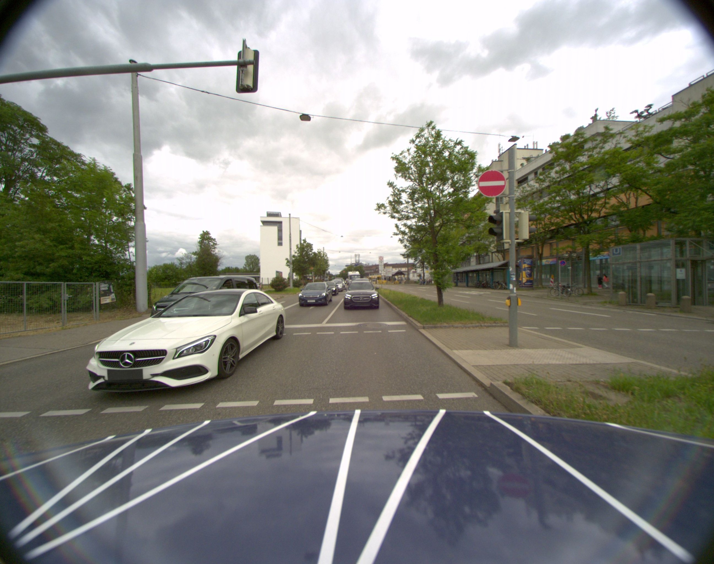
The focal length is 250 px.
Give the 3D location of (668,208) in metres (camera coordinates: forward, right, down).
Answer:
(16.72, 20.67, -5.07)

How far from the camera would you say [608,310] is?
45.2 feet

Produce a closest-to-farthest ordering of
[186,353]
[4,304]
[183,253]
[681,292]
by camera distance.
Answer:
1. [186,353]
2. [4,304]
3. [681,292]
4. [183,253]

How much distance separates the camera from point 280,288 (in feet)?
98.4

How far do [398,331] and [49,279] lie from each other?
1415 cm

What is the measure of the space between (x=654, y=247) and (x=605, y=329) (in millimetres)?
11847

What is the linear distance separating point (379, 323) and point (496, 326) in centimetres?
383

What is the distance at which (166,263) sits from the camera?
53099mm

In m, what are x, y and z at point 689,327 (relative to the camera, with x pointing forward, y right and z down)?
(9.02, 11.91, 1.52)

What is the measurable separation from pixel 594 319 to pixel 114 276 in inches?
838

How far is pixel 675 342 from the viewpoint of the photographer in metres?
6.58

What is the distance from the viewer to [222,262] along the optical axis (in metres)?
64.2

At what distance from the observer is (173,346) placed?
3577mm

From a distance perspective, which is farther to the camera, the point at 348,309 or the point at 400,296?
the point at 400,296

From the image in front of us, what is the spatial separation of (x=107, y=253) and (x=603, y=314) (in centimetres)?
2342

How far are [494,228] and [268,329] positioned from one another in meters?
5.55

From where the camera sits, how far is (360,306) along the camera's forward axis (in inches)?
499

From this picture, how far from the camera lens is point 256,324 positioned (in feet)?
17.2

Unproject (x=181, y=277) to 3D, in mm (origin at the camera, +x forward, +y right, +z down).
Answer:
(54413, -38454, -1657)

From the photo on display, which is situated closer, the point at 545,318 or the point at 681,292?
the point at 545,318

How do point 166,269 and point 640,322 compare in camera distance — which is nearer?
point 640,322

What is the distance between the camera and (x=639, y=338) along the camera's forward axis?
697cm

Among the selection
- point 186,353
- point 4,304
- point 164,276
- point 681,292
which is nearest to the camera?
point 186,353
